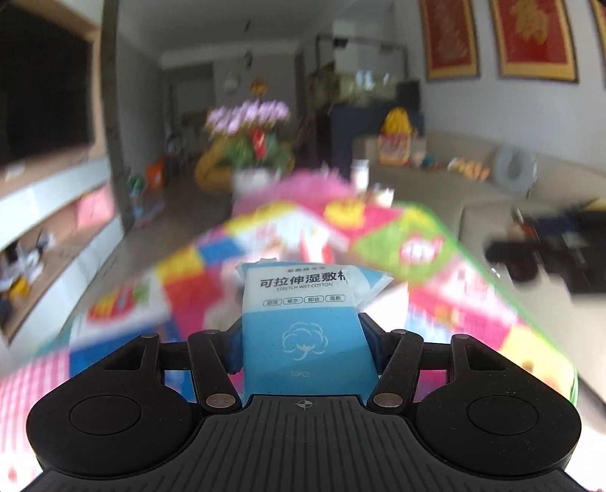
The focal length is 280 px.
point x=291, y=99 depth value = 507 centimeters
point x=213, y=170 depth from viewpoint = 188 centimeters
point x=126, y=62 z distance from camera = 260 centimeters
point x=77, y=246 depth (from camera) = 141 centimeters
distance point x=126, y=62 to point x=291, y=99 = 329 centimeters
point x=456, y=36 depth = 161 centimeters
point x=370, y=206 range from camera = 75 centimeters
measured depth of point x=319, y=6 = 288 centimeters
